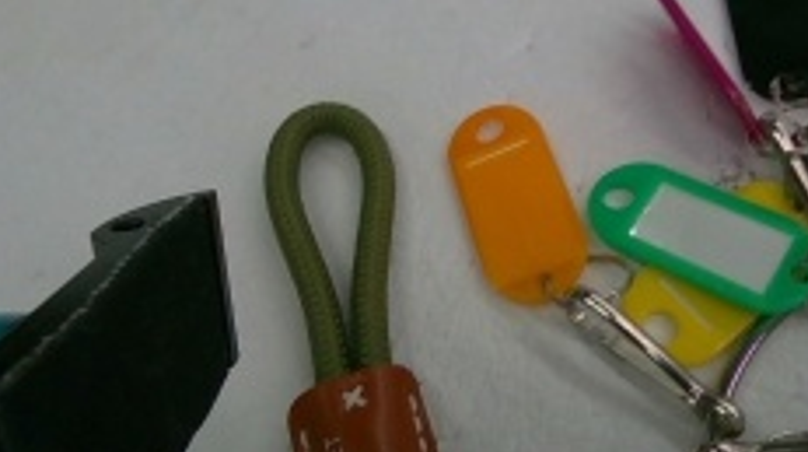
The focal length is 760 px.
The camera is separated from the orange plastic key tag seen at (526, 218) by 15.4 cm.
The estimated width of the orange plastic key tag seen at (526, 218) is 2.0 cm.
